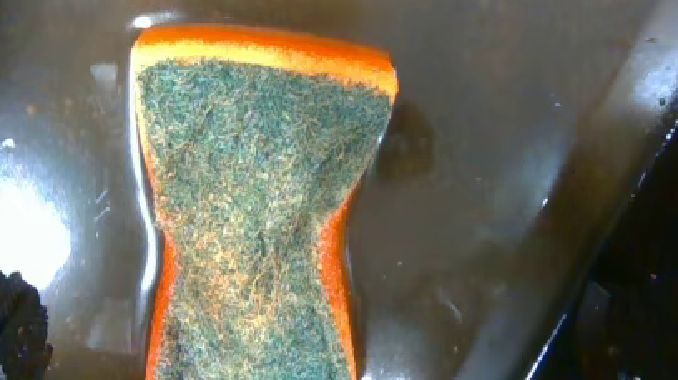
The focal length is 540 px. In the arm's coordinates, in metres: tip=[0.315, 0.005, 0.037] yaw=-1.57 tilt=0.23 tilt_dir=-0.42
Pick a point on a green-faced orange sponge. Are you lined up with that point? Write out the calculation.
Green-faced orange sponge: pixel (251, 218)
Going straight down, the gripper lands at: (297, 235)
Error right in the picture ≈ -0.010 m
Error up in the picture ≈ 0.005 m
Picture right, in the arm's axes = (cos(yaw), sin(yaw)) = (cos(-1.57), sin(-1.57)) = (0.001, -1.000)
Picture up, in the arm's axes = (-sin(yaw), cos(yaw)) = (1.000, 0.001)
Move = error right · picture right + error up · picture up = -0.010 · (0.001, -1.000) + 0.005 · (1.000, 0.001) = (0.005, 0.010) m
New position = tip + move = (0.315, 0.005) + (0.005, 0.010) = (0.320, 0.015) m
Distance to move = √(0.005² + 0.010²) = 0.011 m
Lined up (within 0.02 m)? 0.011 < 0.02, so yes
